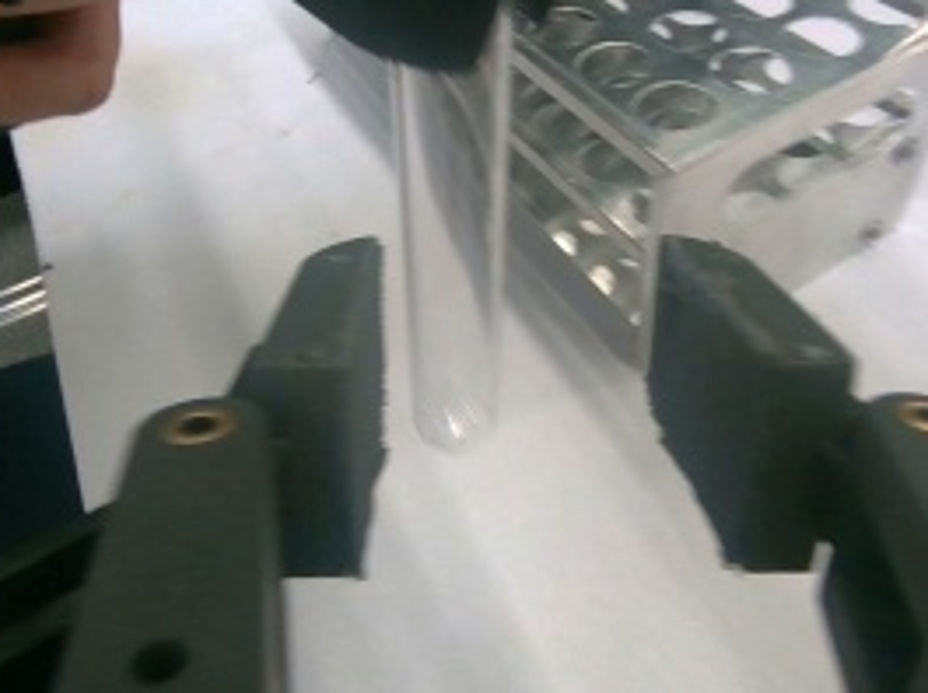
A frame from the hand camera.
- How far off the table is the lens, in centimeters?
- 18.4 cm
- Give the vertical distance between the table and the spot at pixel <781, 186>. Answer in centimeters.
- 4.6 cm
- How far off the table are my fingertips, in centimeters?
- 9.4 cm
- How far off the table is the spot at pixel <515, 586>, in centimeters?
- 0.0 cm
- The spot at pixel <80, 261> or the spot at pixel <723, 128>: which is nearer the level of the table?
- The spot at pixel <80, 261>
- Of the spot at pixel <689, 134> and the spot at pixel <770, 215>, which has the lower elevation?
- The spot at pixel <770, 215>
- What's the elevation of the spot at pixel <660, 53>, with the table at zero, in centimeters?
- 7.5 cm
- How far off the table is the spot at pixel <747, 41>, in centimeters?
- 7.4 cm
